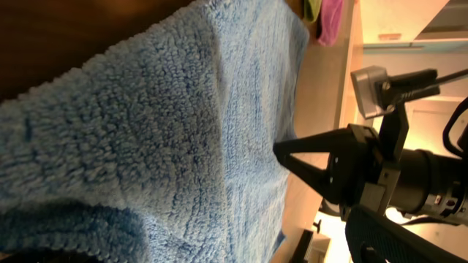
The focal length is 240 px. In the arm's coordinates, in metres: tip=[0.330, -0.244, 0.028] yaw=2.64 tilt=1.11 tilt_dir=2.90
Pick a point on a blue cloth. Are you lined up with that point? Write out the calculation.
Blue cloth: at (143, 175)
Where the gripper would land, going straight down: (173, 198)
Error right in the picture ≈ -0.016 m
Error up in the picture ≈ 0.016 m
Picture right, in the arm's axes = (cos(yaw), sin(yaw)) = (cos(2.64), sin(2.64)) = (-0.877, 0.481)
Picture up, in the arm's axes = (-sin(yaw), cos(yaw)) = (-0.481, -0.877)
Move = error right × picture right + error up × picture up = -0.016 × (-0.877, 0.481) + 0.016 × (-0.481, -0.877) = (0.006, -0.022) m
Goal = tip + move = (0.330, -0.244) + (0.006, -0.022) = (0.336, -0.266) m
Distance to move = √(0.006² + (-0.022)²) = 0.023 m
Lined up (within 0.02 m)? 0.023 ≥ 0.02, so no
